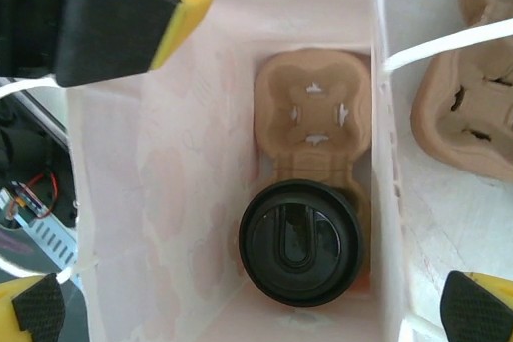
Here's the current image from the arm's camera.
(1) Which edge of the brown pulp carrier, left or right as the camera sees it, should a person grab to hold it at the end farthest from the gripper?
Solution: right
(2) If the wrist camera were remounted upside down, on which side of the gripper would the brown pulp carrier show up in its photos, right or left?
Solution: left
